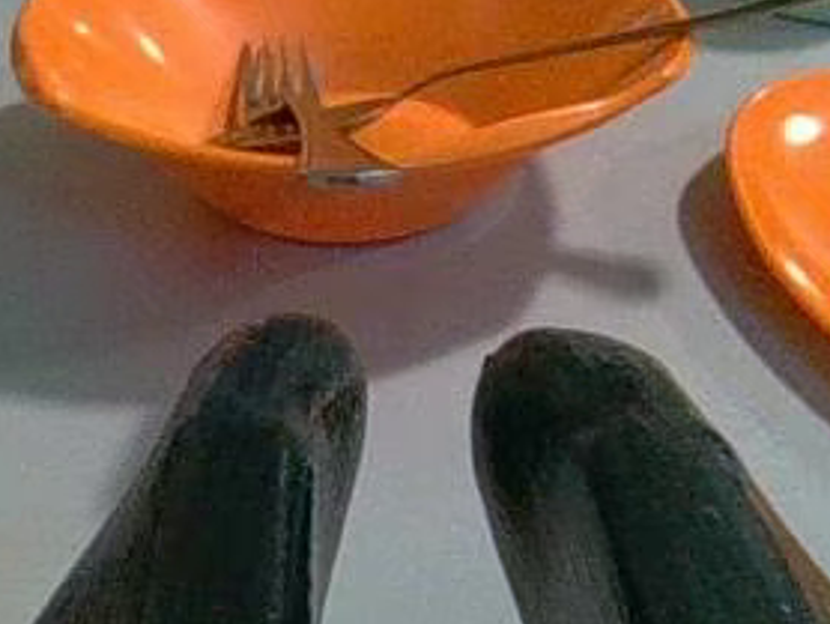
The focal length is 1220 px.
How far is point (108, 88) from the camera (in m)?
0.345
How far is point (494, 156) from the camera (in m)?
0.273
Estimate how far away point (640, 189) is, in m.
0.363
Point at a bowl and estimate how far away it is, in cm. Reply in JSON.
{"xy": [338, 64], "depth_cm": 40.3}
